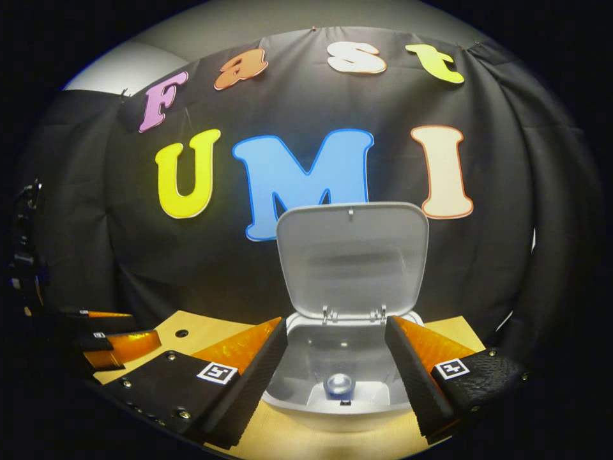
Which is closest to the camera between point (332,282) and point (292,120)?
Point (332,282)
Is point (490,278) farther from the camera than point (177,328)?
No
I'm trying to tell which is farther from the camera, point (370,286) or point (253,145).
Point (253,145)
